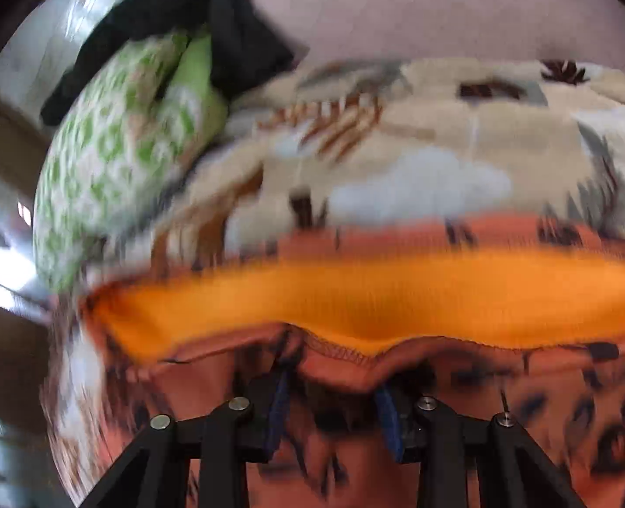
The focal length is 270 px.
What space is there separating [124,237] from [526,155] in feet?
1.400

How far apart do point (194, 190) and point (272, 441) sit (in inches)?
10.30

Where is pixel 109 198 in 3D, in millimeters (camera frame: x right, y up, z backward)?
(-216, 65, -221)

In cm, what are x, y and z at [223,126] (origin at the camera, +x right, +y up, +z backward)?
(-9.8, 14.2, -26.2)

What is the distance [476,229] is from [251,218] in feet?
0.465

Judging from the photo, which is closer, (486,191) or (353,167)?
(486,191)

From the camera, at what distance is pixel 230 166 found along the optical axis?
0.250 m

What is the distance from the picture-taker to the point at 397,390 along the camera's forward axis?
0.082 metres

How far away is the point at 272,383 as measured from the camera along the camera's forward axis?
0.284ft

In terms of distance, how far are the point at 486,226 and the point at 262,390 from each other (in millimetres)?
120

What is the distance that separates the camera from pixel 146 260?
236mm

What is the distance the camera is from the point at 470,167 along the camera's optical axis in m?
0.136

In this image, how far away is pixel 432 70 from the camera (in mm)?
184

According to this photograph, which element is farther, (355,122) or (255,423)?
(355,122)

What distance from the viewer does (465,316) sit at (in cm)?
9.4

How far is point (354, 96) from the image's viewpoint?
208 millimetres

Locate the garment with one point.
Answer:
(412,306)

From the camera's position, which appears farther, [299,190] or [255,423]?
[299,190]
